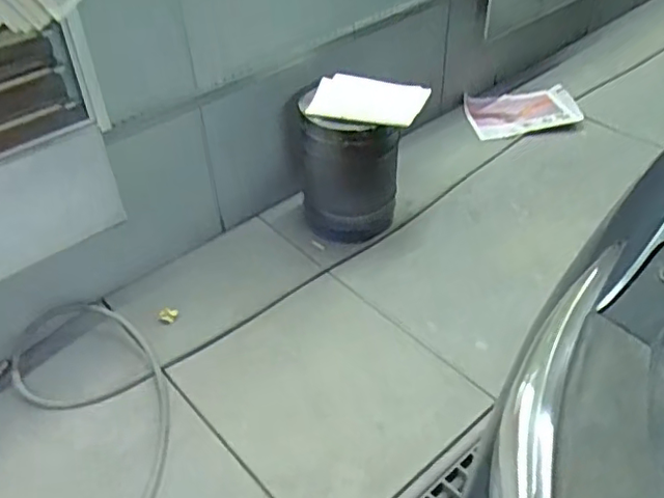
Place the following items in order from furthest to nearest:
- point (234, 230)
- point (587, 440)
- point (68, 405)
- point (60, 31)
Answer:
point (234, 230), point (68, 405), point (60, 31), point (587, 440)

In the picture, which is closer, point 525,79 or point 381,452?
point 381,452

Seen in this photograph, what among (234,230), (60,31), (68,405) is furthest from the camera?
(234,230)

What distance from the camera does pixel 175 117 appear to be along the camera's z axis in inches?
58.17

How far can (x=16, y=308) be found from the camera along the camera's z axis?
142.5 centimetres

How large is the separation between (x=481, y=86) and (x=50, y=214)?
66.74 inches

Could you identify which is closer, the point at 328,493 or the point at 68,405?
the point at 328,493

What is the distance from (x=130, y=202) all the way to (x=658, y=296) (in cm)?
139.0

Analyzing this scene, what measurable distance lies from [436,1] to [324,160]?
847 mm

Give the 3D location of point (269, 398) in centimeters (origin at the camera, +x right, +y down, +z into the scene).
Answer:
(-13.8, 33.0, 141.1)

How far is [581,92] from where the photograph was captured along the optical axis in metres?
2.456

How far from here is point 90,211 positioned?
54.40 inches

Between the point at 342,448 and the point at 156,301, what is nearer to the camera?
the point at 342,448

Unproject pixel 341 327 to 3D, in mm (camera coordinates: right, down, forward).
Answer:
(24, 190, 1558)

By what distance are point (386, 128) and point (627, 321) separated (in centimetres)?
106.8

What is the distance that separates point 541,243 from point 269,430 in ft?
3.146

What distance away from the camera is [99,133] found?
1342 millimetres

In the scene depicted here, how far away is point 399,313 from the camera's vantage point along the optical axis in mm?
1594

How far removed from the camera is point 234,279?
1660 millimetres

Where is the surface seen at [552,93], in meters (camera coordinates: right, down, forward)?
(0.804, -0.566, 2.336)

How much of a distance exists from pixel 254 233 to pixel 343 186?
1.002 feet

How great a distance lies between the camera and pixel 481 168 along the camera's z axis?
205.1 centimetres

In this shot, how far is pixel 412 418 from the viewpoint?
1.365 meters
